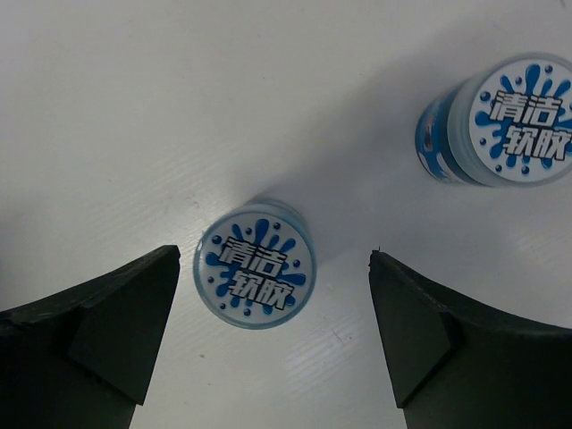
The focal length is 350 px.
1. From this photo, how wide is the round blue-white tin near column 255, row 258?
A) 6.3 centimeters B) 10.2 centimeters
A) 6.3 centimeters
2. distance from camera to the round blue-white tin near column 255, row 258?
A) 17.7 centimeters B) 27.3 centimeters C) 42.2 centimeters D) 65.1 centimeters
A) 17.7 centimeters
